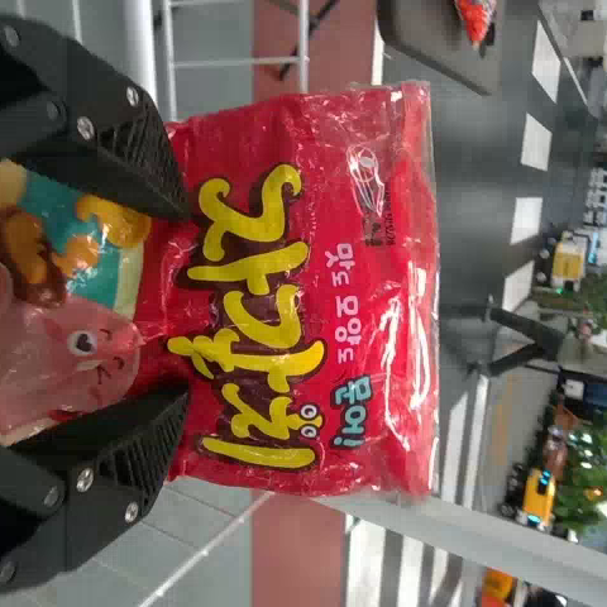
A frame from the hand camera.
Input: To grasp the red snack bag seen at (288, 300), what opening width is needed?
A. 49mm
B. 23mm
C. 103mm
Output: C.
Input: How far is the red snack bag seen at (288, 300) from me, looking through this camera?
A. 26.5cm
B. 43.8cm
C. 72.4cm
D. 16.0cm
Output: D.
